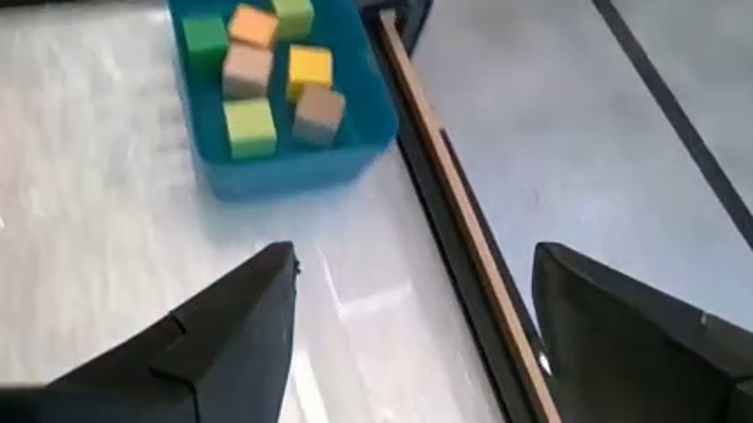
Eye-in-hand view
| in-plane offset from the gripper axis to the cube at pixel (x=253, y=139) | Left: 75 millimetres, down: 53 millimetres |
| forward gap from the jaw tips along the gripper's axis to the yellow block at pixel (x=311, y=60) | 318 millimetres |
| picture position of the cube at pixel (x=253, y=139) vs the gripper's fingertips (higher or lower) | Higher |
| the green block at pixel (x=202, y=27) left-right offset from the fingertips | Left: 118 millimetres |
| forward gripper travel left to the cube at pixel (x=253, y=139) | 264 millimetres |
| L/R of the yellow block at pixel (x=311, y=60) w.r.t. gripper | Left |
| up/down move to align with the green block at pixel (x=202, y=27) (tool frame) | Up: 13 millimetres |
